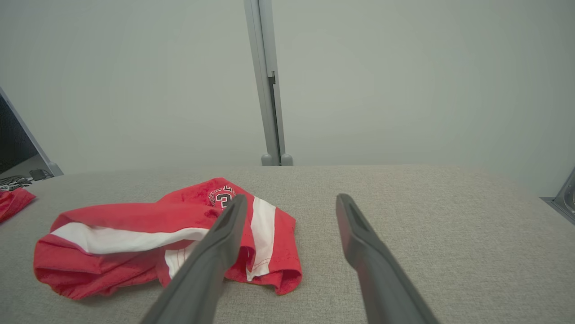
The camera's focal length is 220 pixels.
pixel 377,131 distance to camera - 69 centimetres
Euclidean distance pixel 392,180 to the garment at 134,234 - 37 centimetres
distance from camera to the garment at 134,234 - 20 centimetres
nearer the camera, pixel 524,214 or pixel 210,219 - pixel 210,219
